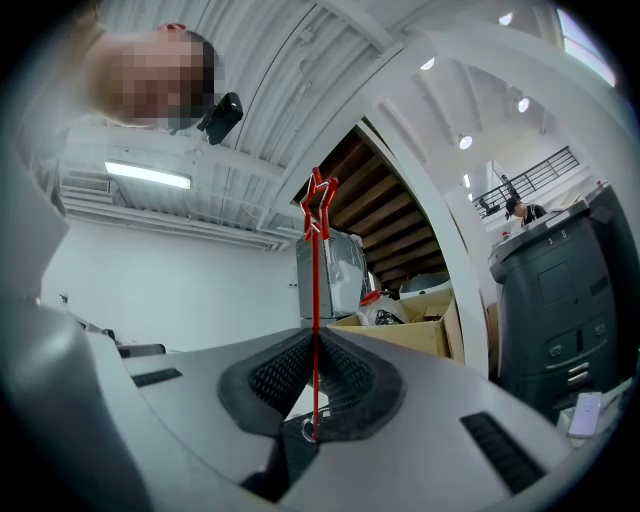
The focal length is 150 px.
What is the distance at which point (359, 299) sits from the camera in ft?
4.07

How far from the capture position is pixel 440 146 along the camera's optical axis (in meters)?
2.02

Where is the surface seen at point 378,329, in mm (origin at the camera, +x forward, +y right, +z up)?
(468, 206, -261)

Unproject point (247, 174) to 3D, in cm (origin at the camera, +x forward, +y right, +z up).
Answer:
(176.3, -94.3, 105.3)

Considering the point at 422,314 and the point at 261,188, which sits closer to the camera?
the point at 422,314

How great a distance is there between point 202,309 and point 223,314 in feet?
1.17

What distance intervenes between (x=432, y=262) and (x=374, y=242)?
1004mm

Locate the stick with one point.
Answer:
(317, 301)

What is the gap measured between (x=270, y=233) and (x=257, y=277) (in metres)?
0.89

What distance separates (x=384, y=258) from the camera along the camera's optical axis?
93.67 inches

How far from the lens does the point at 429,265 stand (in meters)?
2.06

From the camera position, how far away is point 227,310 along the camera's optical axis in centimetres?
224.7

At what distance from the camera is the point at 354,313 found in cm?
116.4

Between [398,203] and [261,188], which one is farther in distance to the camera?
[261,188]

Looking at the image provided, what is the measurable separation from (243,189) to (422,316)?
2478mm

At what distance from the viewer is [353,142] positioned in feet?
4.51

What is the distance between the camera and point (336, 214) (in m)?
2.19

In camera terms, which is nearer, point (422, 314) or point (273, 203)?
point (422, 314)
